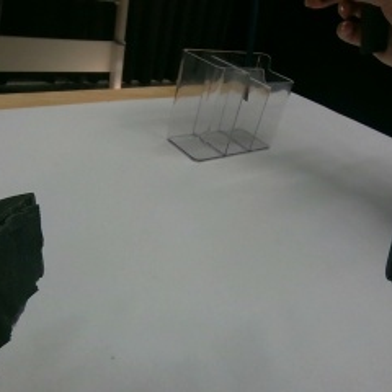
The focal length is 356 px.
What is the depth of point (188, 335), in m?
0.202
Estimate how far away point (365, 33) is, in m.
0.350
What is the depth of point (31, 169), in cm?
31.1
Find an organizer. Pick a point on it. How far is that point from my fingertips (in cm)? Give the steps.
Where the fingertips would meet: pixel (211, 220), depth ~ 11.4 cm
Organizer: pixel (231, 102), depth ~ 36.0 cm
Ahead = object depth - fingertip depth = 36.0 - 11.4 = 24.6 cm
Right of the fingertips ~ 4.1 cm
Down from the fingertips ~ -10.3 cm
Total distance = sqrt(ahead**2 + right**2 + down**2) = sqrt(24.6**2 + 4.1**2 + (-10.3)**2) = 27.0 cm
